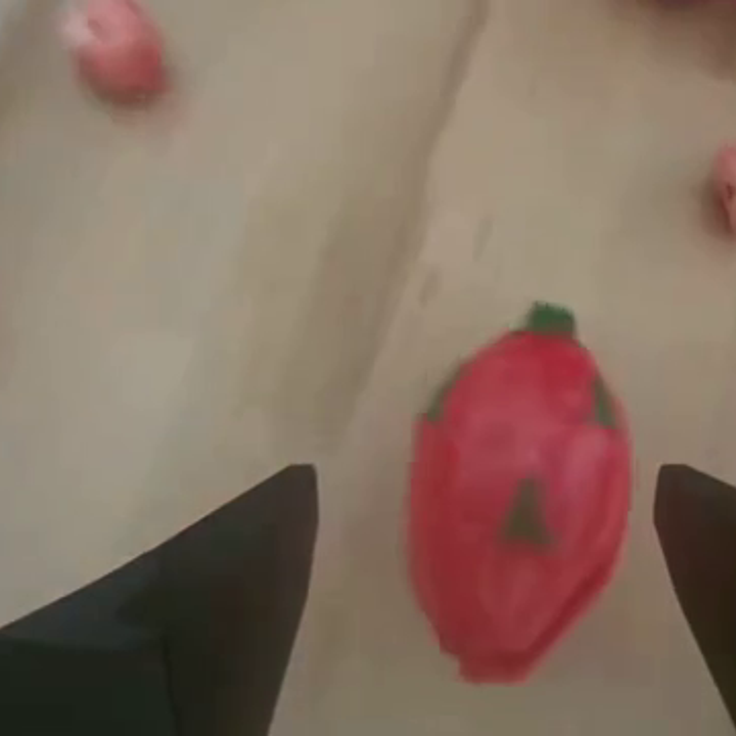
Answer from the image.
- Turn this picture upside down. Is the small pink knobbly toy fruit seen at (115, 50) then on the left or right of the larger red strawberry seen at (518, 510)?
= right
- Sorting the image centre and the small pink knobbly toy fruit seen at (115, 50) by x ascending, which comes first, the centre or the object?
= the object
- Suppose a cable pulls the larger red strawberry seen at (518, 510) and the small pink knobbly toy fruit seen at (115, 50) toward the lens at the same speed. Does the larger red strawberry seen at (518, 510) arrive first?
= yes
